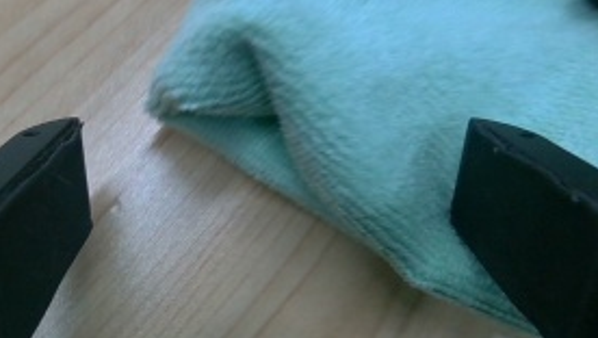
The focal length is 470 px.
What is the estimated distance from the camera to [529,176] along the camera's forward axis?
7.9 cm

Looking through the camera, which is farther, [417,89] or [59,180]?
[417,89]

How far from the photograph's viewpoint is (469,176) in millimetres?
94

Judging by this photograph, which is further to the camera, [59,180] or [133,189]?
[133,189]

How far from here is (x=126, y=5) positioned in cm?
12.5

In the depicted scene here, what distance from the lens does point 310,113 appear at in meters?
0.09

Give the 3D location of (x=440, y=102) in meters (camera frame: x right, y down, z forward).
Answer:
(0.029, -0.014, 0.103)

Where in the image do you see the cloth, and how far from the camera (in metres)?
(434, 31), 0.109 metres

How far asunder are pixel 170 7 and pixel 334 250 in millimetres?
79

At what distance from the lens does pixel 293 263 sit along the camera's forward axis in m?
0.11

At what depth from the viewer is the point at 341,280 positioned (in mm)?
112

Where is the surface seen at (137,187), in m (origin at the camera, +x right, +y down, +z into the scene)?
(-0.039, 0.004, 0.109)

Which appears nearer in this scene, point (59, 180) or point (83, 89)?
point (59, 180)

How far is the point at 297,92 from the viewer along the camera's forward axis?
93 millimetres

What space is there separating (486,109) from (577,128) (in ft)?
0.07

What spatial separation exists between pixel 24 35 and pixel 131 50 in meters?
0.03

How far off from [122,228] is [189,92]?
36mm

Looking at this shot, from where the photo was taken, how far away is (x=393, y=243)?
96 mm
